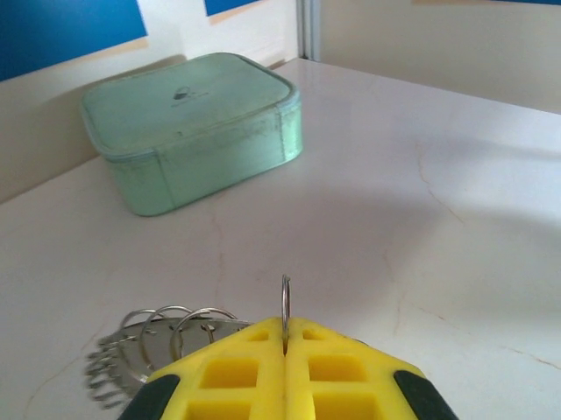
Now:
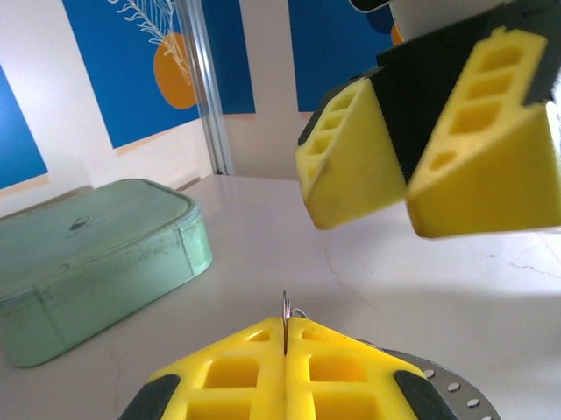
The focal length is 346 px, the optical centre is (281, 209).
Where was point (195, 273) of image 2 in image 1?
[286, 159]
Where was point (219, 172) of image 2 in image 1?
[305, 57]
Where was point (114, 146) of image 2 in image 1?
[208, 14]
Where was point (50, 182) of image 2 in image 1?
[148, 46]
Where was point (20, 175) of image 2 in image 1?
[124, 35]
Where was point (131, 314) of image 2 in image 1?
[227, 187]
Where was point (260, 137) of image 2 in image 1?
[358, 22]
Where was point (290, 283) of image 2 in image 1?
[379, 184]
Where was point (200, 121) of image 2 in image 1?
out of view
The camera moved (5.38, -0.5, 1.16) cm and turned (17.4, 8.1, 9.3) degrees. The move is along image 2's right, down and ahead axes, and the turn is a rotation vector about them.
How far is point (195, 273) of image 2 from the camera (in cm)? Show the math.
Match in image 1: (286, 159)
Lens distortion: small
Without the rotation = (286, 159) rotated by (-17.4, -8.1, -9.3) degrees = (237, 269)
Disparity in x = 237 − 195 = 42 px
Pixels from centre = 237 − 281 = -44 px
Depth = (focal length × move right − pixels from centre × move ahead) ÷ disparity = (346 × 5.38 − (-44) × 1.16) ÷ 42 = (1861.48 − (-51.04)) ÷ 42 = 1912.52 ÷ 42 = 45.5 cm
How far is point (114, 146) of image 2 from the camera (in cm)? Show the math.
Match in image 1: (208, 14)
Lens distortion: small
Without the rotation = (208, 14) rotated by (-17.4, -8.1, -9.3) degrees = (145, 146)
Disparity in x = 145 − 114 = 31 px
Pixels from centre = 145 − 281 = -136 px
Depth = (focal length × move right − pixels from centre × move ahead) ÷ disparity = (346 × 5.38 − (-136) × 1.16) ÷ 31 = (1861.48 − (-157.76)) ÷ 31 = 2019.24 ÷ 31 = 65.1 cm
